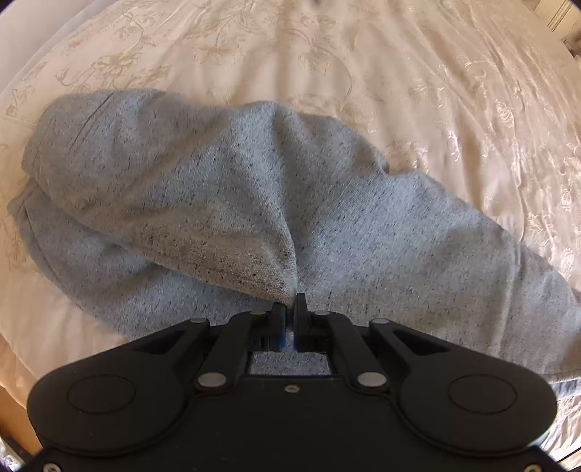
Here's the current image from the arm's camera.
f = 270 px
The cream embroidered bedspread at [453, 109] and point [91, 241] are 43 cm apart.
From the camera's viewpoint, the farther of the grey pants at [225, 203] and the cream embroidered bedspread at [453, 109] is the cream embroidered bedspread.
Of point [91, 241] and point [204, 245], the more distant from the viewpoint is point [91, 241].
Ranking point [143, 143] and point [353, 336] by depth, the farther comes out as point [143, 143].
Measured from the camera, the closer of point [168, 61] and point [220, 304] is point [220, 304].
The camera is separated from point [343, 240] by 18 cm.
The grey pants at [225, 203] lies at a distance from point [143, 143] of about 10 cm.
